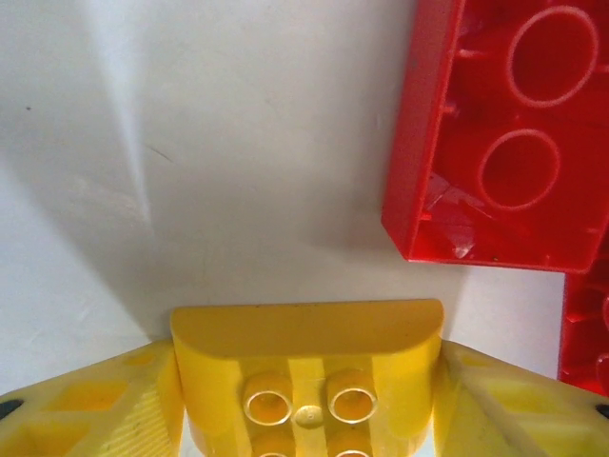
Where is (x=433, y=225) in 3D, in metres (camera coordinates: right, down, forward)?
(0.023, -0.001, 0.065)

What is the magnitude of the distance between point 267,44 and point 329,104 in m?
0.016

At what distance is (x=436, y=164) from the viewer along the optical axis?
2.71 inches

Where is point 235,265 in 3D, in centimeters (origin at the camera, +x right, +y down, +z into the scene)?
(-1.6, 0.9, 8.7)

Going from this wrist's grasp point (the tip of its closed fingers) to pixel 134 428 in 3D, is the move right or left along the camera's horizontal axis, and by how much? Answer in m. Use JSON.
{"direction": "left", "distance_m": 0.030}

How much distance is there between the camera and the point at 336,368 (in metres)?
0.077

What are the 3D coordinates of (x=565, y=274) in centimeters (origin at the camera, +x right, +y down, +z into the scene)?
(6.3, 1.1, 8.9)

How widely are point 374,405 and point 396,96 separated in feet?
0.205

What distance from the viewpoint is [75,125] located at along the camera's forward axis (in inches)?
2.97

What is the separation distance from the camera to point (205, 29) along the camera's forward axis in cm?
7.0

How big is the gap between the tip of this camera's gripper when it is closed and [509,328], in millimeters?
52

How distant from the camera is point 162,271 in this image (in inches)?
3.44

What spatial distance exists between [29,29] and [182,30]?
28 mm

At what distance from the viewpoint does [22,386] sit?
0.324 feet

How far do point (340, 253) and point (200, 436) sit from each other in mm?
53

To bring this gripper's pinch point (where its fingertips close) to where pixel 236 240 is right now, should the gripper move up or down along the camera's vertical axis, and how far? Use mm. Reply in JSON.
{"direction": "up", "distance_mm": 31}

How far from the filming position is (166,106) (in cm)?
7.4

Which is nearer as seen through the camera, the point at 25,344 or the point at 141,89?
the point at 141,89

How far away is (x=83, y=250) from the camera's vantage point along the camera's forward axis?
85mm

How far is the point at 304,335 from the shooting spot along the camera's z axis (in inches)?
3.21

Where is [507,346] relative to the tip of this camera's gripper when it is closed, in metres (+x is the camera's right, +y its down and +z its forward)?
(0.052, -0.003, 0.002)

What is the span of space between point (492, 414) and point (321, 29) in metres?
0.074

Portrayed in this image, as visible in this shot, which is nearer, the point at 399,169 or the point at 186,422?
the point at 399,169

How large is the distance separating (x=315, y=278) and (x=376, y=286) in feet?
0.049
